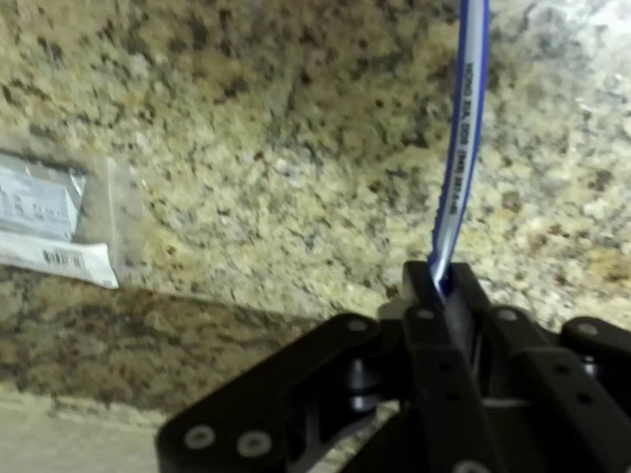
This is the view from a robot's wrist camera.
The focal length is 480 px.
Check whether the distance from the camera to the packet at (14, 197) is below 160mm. No.
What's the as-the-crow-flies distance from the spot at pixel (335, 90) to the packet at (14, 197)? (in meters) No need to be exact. Approx. 0.19m.
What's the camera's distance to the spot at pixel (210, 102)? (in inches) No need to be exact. Approx. 8in.
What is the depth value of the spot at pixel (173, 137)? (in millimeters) Approx. 223mm.
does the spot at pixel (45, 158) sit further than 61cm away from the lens No.
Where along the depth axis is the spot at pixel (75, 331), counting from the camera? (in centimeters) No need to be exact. Approx. 29cm.
